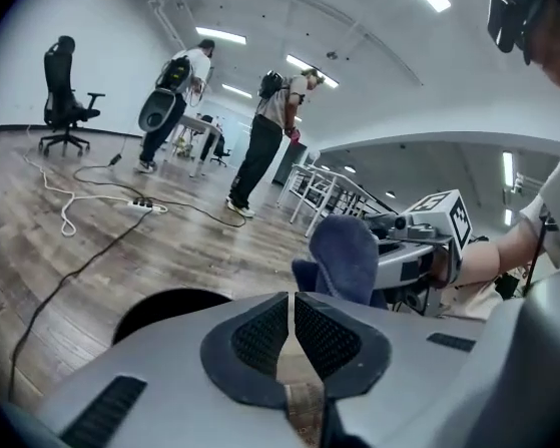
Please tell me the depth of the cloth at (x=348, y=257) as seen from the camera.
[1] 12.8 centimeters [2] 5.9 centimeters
1
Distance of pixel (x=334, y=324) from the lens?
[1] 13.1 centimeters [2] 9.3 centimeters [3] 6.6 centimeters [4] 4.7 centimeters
3
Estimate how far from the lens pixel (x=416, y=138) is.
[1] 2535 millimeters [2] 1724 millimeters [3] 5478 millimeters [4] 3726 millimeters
2
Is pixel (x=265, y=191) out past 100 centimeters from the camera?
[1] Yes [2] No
1
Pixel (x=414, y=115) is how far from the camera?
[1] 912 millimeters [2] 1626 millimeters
2
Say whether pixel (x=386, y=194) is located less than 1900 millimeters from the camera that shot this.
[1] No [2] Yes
1
